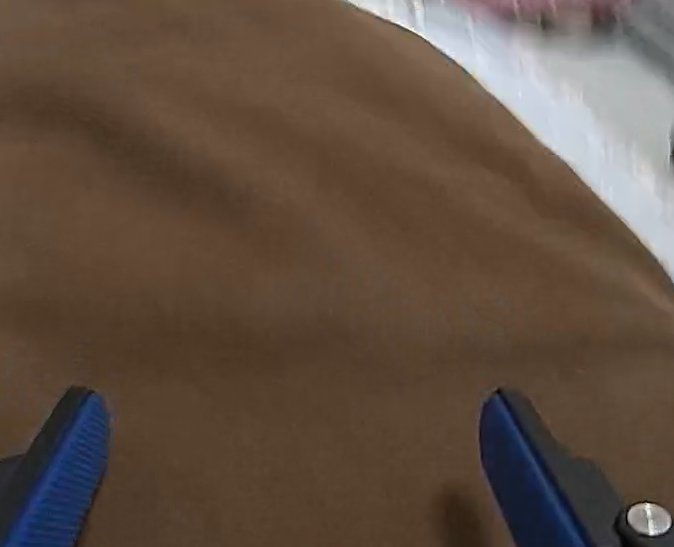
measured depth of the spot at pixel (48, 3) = 19.3 centimetres.
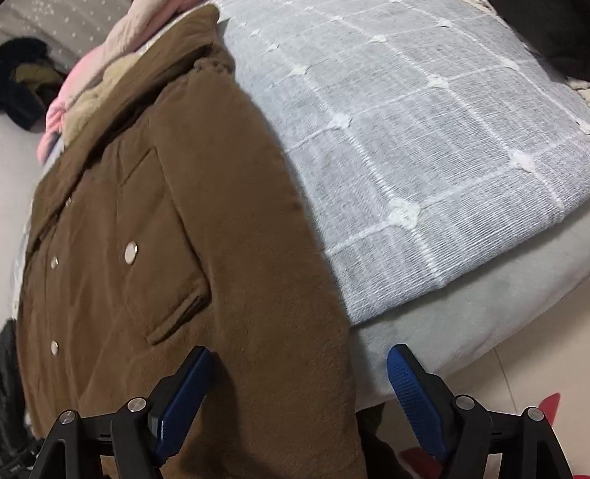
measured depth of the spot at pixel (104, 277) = 16.8 centimetres.
